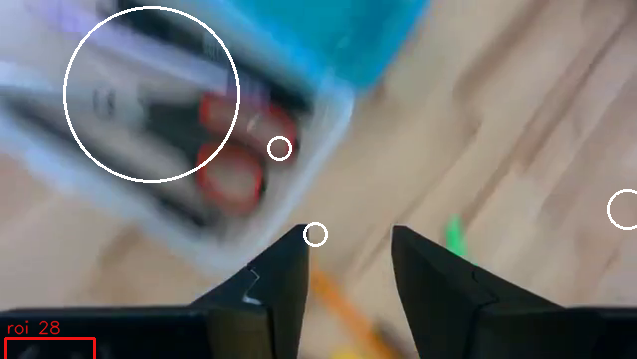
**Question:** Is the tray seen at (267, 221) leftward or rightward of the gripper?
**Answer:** left

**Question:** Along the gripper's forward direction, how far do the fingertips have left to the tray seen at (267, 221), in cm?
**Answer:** 10.0

